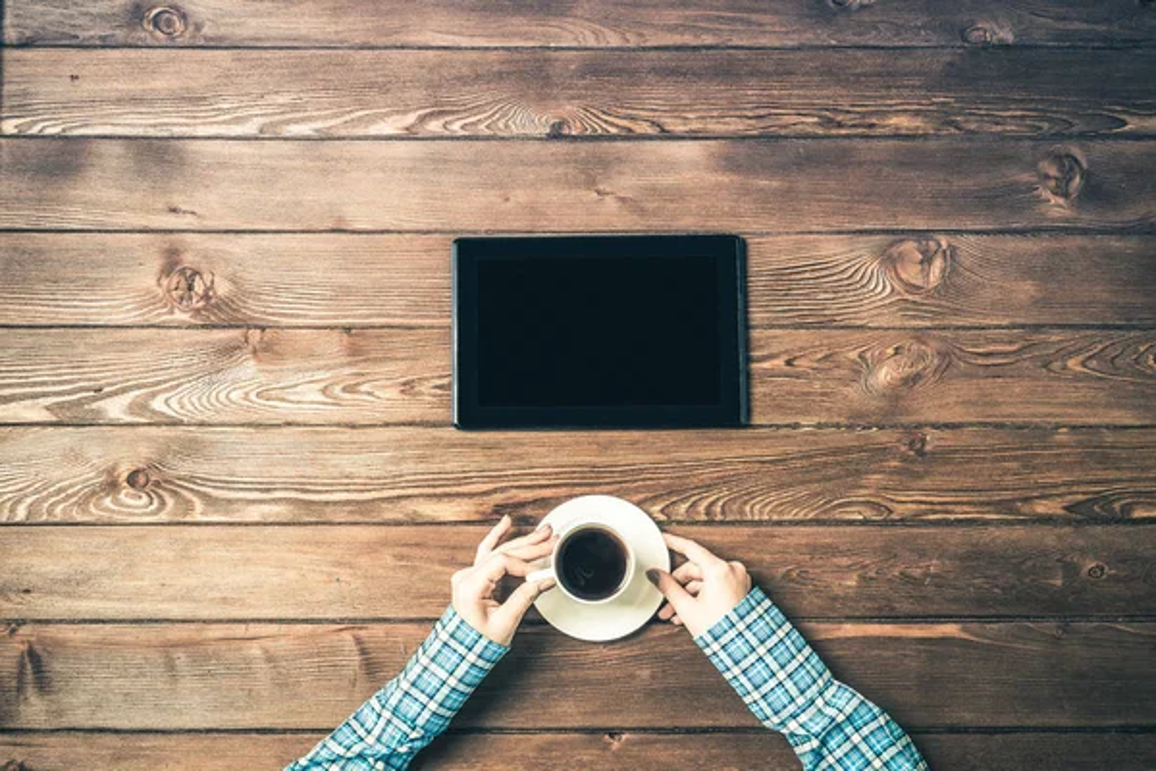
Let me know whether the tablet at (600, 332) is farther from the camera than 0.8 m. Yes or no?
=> yes
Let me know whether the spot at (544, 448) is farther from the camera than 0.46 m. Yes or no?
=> yes
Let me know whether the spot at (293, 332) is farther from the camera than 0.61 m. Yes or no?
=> yes
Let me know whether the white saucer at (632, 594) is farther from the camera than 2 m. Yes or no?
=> no
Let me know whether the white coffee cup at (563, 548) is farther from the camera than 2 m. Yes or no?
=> no
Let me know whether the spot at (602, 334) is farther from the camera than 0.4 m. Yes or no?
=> yes
